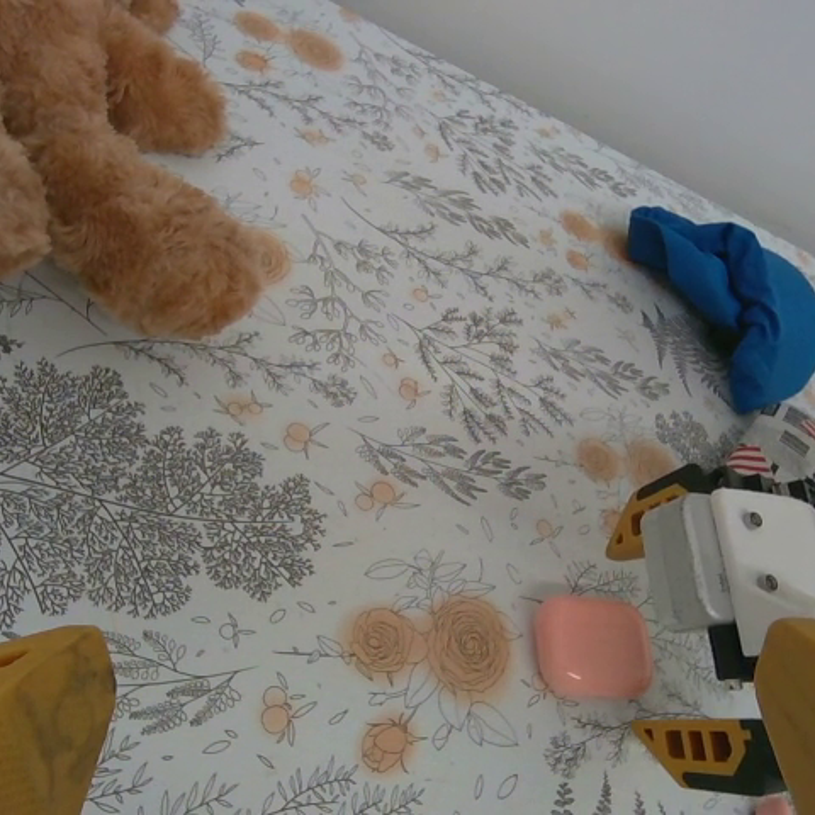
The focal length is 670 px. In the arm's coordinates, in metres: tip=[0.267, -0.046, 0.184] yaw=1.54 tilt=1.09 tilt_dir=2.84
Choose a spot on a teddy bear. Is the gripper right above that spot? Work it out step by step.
Teddy bear: pixel (26, 109)
Spot straight below the gripper: (208, 768)
Error right in the image ~ -0.116 m
Error up in the image ~ 0.217 m
Image right, in the arm's axes = (cos(yaw), sin(yaw)) = (cos(1.54), sin(1.54)) = (0.031, 1.000)
Image up, in the arm's axes = (-sin(yaw), cos(yaw)) = (-1.000, 0.031)
Move = error right * image right + error up * image up = -0.116 * (0.031, 1.000) + 0.217 * (-1.000, 0.031) = (-0.221, -0.109) m
New position = tip + move = (0.267, -0.046) + (-0.221, -0.109) = (0.046, -0.155) m
Length of the move = sqrt((-0.221)**2 + (-0.109)**2) = 0.246 m
Lined up (within 0.02 m)? 0.246 >= 0.02, so no
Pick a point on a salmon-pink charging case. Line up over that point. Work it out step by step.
Salmon-pink charging case: pixel (591, 640)
Spot straight below the gripper: (208, 768)
Error right in the image ~ 0.157 m
Error up in the image ~ 0.054 m
Image right, in the arm's axes = (cos(yaw), sin(yaw)) = (cos(1.54), sin(1.54)) = (0.031, 1.000)
Image up, in the arm's axes = (-sin(yaw), cos(yaw)) = (-1.000, 0.031)
Move = error right * image right + error up * image up = 0.157 * (0.031, 1.000) + 0.054 * (-1.000, 0.031) = (-0.049, 0.159) m
New position = tip + move = (0.267, -0.046) + (-0.049, 0.159) = (0.218, 0.113) m
Length of the move = sqrt((-0.049)**2 + 0.159**2) = 0.166 m
Lined up before moving (within 0.02 m)? 0.166 >= 0.02, so no
